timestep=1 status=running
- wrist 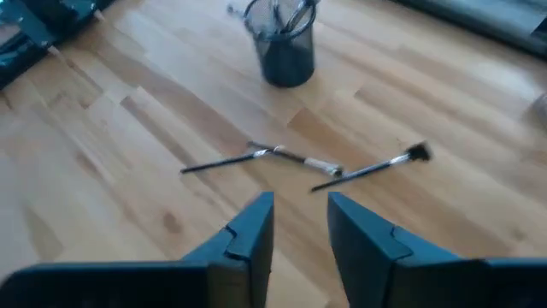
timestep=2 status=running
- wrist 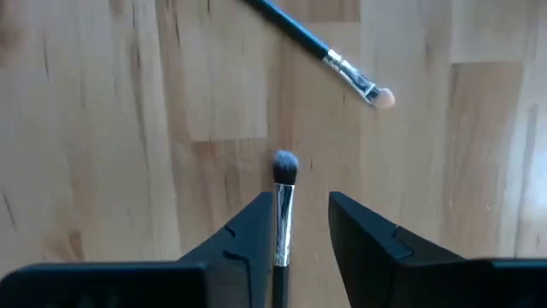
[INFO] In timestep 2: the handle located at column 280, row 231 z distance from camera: 0.128 m
